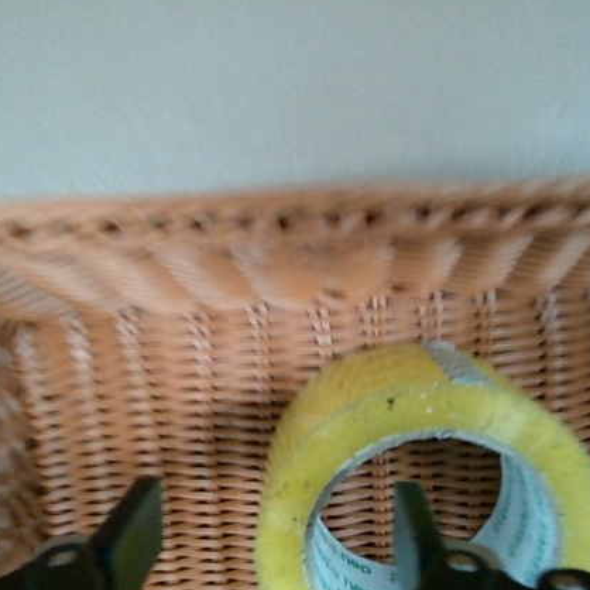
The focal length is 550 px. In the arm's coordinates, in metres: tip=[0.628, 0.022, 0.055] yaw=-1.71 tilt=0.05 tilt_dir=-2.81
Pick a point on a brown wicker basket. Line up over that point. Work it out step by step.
Brown wicker basket: pixel (61, 352)
Going straight down, the gripper lands at: (278, 519)
Offset right in the image ≈ -0.084 m
Offset up in the image ≈ 0.044 m
Image right, in the arm's axes = (cos(yaw), sin(yaw)) = (cos(-1.71), sin(-1.71)) = (-0.139, -0.990)
Image up, in the arm's axes = (-sin(yaw), cos(yaw)) = (0.990, -0.139)
Move = offset right × image right + offset up × image up = -0.084 × (-0.139, -0.990) + 0.044 × (0.990, -0.139) = (0.055, 0.077) m
Goal = tip + move = (0.628, 0.022) + (0.055, 0.077) = (0.683, 0.099) m
Length of the move = √(0.055² + 0.077²) = 0.095 m
Lined up already (within 0.02 m)? 0.095 ≥ 0.02, so no
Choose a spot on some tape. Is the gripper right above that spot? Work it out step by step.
Tape: pixel (381, 398)
Going straight down, the gripper lands at: (278, 519)
Offset right in the image ≈ 0.032 m
Offset up in the image ≈ 0.038 m
Image right, in the arm's axes = (cos(yaw), sin(yaw)) = (cos(-1.71), sin(-1.71)) = (-0.139, -0.990)
Image up, in the arm's axes = (-sin(yaw), cos(yaw)) = (0.990, -0.139)
Move = offset right × image right + offset up × image up = 0.032 × (-0.139, -0.990) + 0.038 × (0.990, -0.139) = (0.033, -0.037) m
Goal = tip + move = (0.628, 0.022) + (0.033, -0.037) = (0.661, -0.015) m
Length of the move = √(0.033² + (-0.037)²) = 0.050 m
Lined up (within 0.02 m)? 0.050 ≥ 0.02, so no
